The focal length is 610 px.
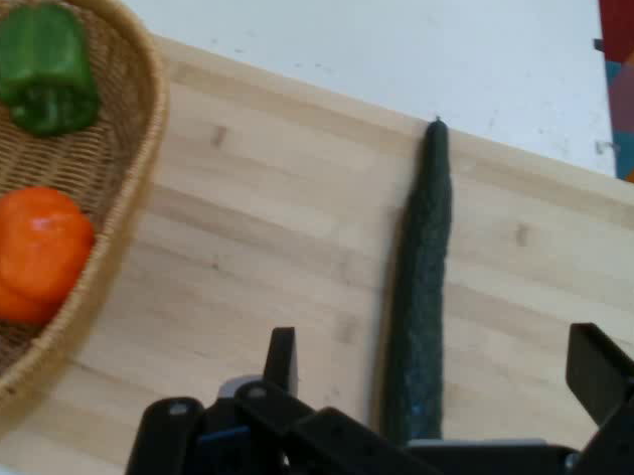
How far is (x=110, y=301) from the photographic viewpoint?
1.332 feet

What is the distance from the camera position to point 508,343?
1.360 feet

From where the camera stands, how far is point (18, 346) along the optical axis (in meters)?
0.386

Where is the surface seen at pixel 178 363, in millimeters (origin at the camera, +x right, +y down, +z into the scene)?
(-88, 81, 390)

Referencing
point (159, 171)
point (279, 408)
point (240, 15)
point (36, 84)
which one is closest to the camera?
point (279, 408)

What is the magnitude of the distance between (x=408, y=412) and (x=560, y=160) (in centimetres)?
25.7

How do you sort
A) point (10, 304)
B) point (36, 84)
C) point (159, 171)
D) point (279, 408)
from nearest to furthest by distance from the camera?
point (279, 408)
point (10, 304)
point (36, 84)
point (159, 171)

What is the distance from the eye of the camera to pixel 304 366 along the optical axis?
1.297 ft

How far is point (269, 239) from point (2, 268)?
6.74 inches

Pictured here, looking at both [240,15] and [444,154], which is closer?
[444,154]

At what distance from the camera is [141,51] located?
426 mm

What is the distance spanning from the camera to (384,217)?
455 mm

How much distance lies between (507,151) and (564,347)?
0.164 meters

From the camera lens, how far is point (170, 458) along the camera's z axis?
0.106 meters

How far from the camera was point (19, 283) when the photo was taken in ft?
1.116

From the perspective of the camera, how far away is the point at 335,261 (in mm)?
435

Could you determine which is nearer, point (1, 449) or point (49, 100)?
point (1, 449)

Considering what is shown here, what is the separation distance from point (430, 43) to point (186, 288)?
1.030ft

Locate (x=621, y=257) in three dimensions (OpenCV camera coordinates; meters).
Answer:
(0.225, 0.015, 0.454)

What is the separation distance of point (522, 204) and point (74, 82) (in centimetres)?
33.7

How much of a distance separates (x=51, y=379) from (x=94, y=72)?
23.3cm

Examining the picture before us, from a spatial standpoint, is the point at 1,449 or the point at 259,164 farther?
the point at 259,164

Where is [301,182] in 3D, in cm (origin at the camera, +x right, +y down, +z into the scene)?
(-1.2, -4.2, 46.4)
